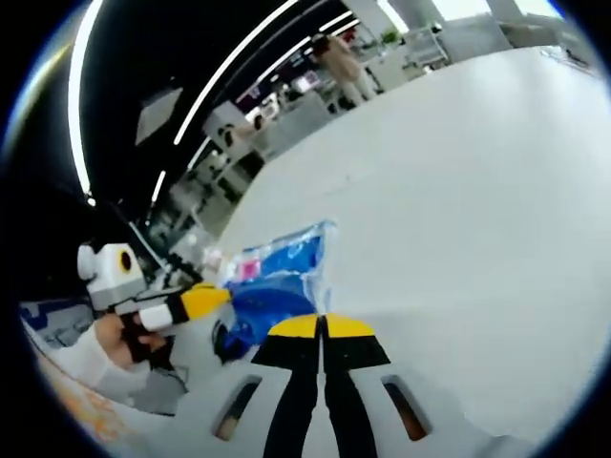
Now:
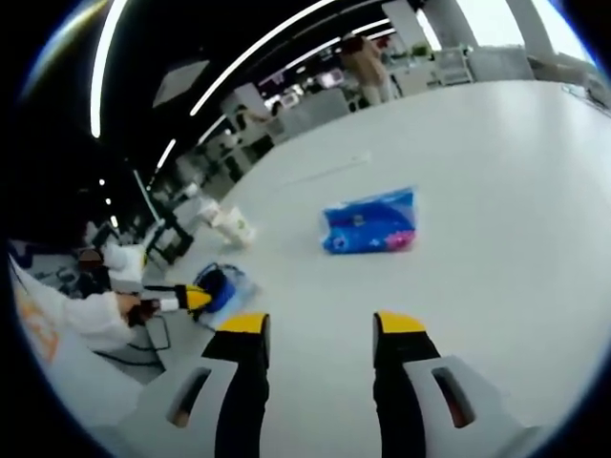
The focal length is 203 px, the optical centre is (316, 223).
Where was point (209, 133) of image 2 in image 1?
[196, 157]
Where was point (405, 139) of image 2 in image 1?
[395, 145]
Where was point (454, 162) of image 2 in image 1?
[452, 167]
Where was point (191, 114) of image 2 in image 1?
[175, 143]
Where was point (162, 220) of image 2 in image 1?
[168, 266]
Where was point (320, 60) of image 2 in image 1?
[291, 66]
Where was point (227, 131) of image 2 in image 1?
[214, 152]
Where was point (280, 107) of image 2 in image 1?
[261, 120]
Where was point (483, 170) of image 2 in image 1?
[483, 173]
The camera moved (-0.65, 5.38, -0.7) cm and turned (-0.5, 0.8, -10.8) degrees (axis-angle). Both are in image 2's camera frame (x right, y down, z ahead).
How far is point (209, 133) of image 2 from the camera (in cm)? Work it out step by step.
Match in image 1: (196, 157)
Lens distortion: too large to triangulate
Depth: about 403.1 cm
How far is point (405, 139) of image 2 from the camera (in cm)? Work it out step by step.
Match in image 1: (395, 145)
Lens distortion: too large to triangulate
Depth: about 41.8 cm
